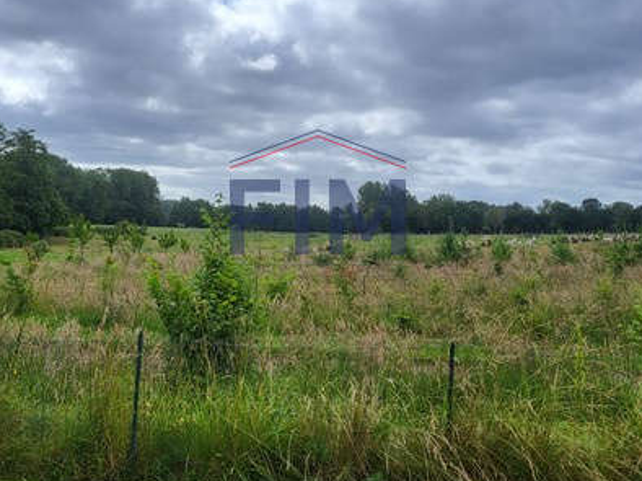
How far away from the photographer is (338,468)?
3669 millimetres

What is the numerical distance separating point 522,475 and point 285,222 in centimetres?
2038

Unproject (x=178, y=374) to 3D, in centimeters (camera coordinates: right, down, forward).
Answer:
(-127, 119, 483)

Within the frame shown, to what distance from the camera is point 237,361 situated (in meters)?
5.18

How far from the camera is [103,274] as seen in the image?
12.9 metres

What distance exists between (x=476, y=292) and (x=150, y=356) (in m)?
7.79

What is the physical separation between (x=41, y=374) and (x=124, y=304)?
4.75m

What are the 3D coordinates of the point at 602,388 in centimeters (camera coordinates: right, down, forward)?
(228, 120, 440)

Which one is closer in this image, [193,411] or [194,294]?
[193,411]

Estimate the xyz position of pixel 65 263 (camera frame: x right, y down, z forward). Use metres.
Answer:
(-7.89, 0.70, 16.58)

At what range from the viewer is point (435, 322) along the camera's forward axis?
8.63 meters

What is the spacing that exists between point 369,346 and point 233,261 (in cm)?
195

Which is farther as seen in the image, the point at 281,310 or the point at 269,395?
the point at 281,310

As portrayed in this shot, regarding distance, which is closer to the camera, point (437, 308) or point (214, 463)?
point (214, 463)

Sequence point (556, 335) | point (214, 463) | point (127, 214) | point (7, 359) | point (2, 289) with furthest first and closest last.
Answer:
point (127, 214)
point (2, 289)
point (556, 335)
point (7, 359)
point (214, 463)

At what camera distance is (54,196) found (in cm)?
5598

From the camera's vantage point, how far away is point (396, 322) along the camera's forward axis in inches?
326

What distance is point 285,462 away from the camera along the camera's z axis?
370 centimetres

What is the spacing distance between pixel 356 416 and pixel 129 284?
29.6 ft

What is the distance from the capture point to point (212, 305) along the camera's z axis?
18.8 feet

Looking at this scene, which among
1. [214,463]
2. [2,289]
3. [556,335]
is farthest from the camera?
[2,289]

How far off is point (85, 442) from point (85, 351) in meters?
1.33

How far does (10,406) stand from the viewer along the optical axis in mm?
3976
